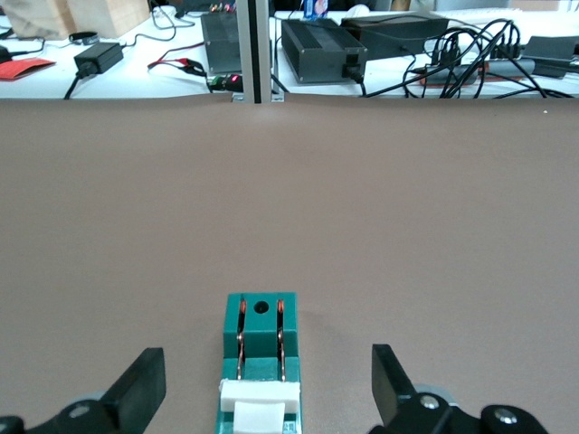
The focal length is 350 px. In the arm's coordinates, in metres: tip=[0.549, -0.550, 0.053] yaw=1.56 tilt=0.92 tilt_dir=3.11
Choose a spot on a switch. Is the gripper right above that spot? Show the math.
Switch: pixel (261, 349)
Spot straight below the gripper: (272, 380)
Offset right in the picture ≈ -0.007 m
Offset up in the picture ≈ 0.016 m
Picture right, in the arm's axes = (cos(yaw), sin(yaw)) = (cos(1.56), sin(1.56)) = (0.011, 1.000)
Picture up, in the arm's axes = (-sin(yaw), cos(yaw)) = (-1.000, 0.011)
Move = offset right · picture right + offset up · picture up = -0.007 · (0.011, 1.000) + 0.016 · (-1.000, 0.011) = (-0.016, -0.007) m
New position = tip + move = (0.549, -0.550) + (-0.016, -0.007) = (0.533, -0.557) m
Length of the move = √((-0.016)² + (-0.007)²) = 0.017 m
Lined up (within 0.02 m)? 0.017 < 0.02, so yes
